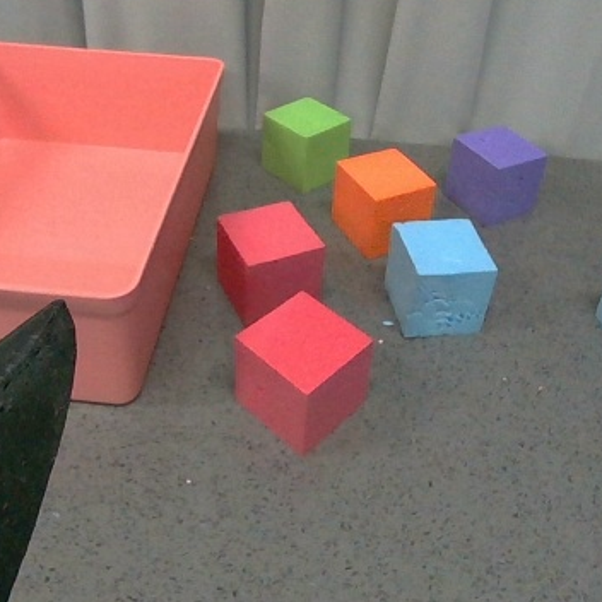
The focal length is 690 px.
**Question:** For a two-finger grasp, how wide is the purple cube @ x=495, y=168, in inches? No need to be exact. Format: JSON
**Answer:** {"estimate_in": 3}

